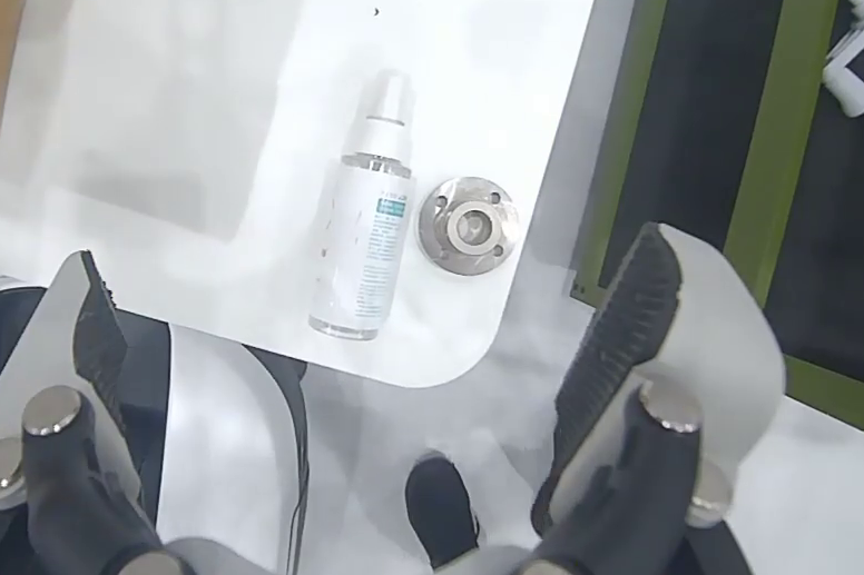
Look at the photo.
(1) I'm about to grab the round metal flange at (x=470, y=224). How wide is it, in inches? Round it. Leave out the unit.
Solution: 2
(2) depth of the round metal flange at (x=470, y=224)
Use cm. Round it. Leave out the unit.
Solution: 31
